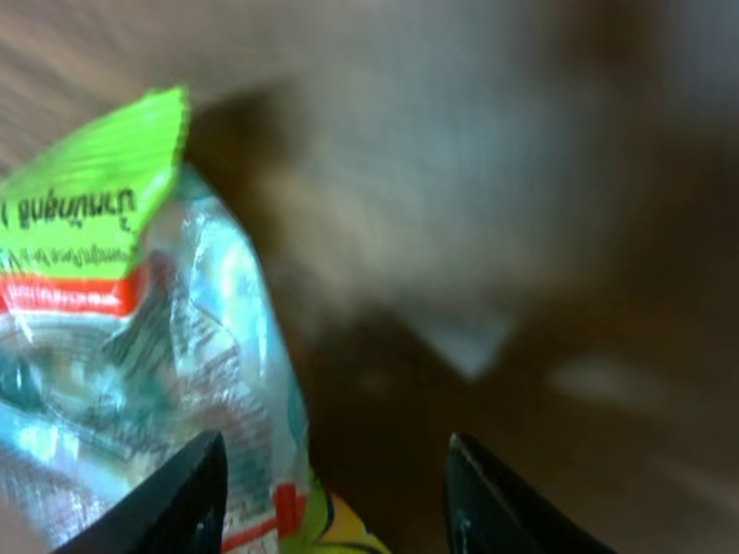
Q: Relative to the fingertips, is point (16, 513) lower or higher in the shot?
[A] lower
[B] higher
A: [A]
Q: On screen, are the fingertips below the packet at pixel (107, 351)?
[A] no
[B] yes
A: [B]
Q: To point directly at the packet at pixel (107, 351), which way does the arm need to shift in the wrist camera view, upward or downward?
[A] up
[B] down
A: [A]
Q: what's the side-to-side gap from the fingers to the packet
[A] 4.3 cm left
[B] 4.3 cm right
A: [A]
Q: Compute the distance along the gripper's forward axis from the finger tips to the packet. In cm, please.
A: 0.9 cm
